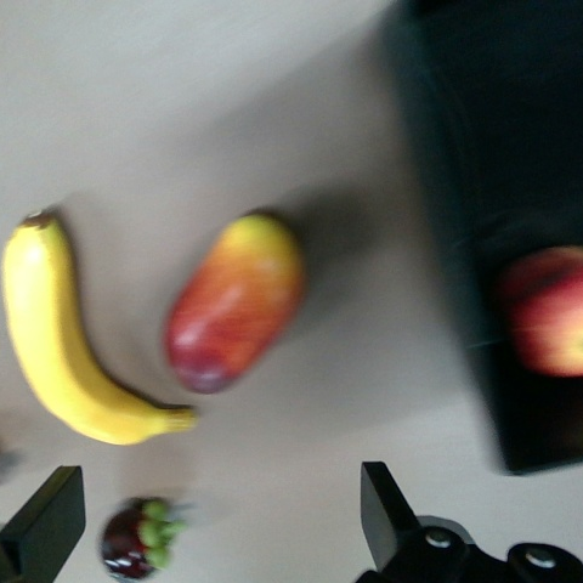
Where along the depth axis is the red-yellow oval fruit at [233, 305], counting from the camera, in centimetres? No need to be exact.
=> 26 cm.
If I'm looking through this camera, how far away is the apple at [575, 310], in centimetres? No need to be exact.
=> 24 cm.
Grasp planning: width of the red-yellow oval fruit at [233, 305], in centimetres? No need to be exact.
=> 6 cm.
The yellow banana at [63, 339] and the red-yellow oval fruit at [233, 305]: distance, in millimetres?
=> 128 mm.
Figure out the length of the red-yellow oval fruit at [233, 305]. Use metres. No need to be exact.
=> 0.12 m.
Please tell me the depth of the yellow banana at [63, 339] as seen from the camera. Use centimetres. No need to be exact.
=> 31 cm.
